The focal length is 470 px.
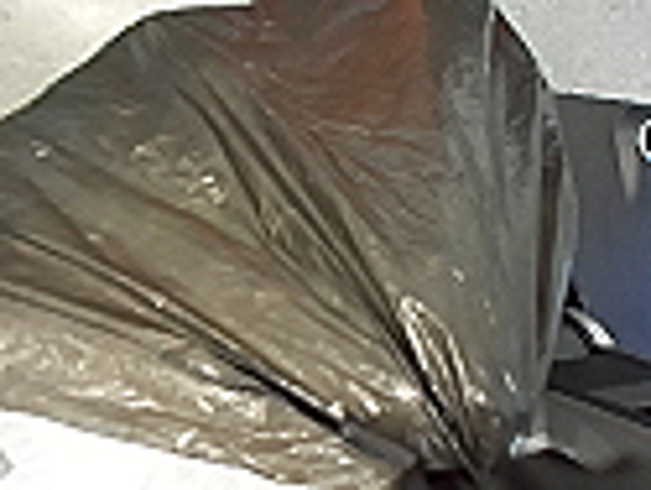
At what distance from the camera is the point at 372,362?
0.423 feet

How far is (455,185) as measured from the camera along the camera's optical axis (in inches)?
5.75

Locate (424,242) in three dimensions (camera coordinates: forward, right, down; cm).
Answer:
(13.6, 2.9, -0.1)

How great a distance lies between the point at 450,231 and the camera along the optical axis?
137 millimetres

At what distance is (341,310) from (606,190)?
519 millimetres

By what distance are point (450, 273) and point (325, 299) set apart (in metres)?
0.04

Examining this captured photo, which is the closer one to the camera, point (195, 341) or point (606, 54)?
point (195, 341)

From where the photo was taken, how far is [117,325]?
147 millimetres

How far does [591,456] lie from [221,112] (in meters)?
0.20

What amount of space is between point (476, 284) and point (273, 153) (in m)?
0.08

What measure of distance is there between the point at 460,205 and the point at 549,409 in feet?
0.41

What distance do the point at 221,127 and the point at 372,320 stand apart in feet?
0.28

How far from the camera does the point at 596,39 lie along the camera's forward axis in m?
0.90

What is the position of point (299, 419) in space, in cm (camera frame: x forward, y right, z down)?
(13.1, -0.7, 4.8)

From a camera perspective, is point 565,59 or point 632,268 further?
point 565,59

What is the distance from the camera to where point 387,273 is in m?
0.13

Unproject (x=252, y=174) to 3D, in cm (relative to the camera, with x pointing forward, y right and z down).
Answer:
(15.8, -2.4, -2.3)

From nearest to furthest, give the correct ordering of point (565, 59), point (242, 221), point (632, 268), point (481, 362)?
1. point (481, 362)
2. point (242, 221)
3. point (632, 268)
4. point (565, 59)

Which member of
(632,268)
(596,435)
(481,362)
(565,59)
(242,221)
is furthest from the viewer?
(565,59)

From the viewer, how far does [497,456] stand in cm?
12.3

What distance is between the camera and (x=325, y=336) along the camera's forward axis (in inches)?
5.25

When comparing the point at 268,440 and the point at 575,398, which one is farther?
the point at 575,398

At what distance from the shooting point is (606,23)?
904mm
